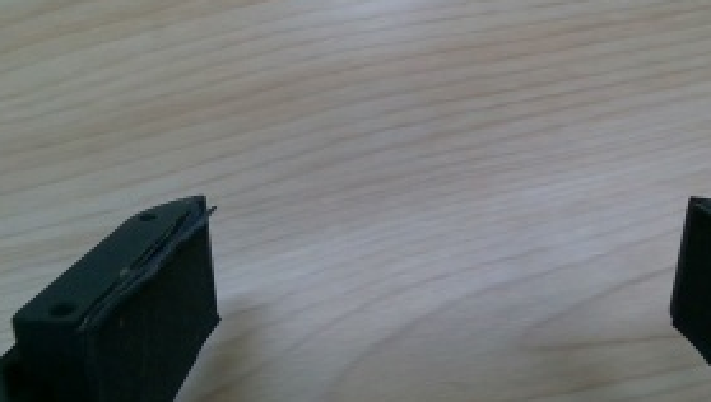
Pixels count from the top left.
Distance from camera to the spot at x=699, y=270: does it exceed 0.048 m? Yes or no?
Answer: Yes.
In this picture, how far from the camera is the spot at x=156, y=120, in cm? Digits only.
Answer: 13.5
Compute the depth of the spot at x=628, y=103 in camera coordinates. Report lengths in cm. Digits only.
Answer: 14.1
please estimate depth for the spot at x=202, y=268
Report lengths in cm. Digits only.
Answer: 8.8
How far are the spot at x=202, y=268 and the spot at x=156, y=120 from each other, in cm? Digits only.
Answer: 6.1
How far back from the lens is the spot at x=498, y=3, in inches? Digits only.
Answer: 6.1
